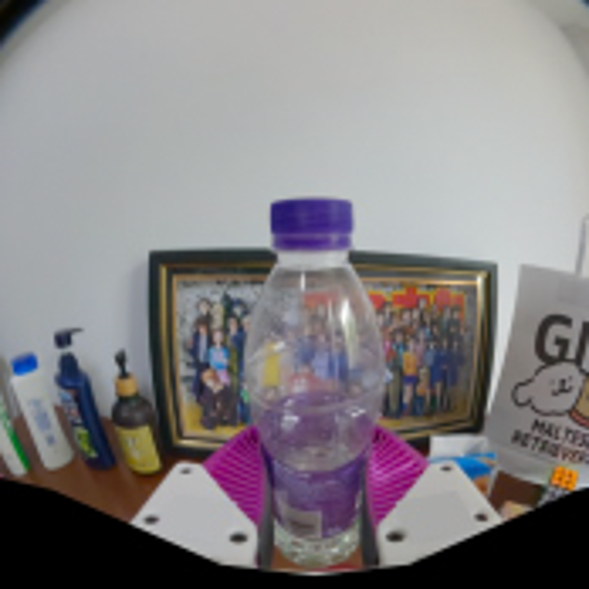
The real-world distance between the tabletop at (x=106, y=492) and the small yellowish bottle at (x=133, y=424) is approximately 5 in.
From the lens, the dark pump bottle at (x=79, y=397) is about 13 in away.
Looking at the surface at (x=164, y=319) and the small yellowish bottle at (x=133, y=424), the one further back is the surface at (x=164, y=319).
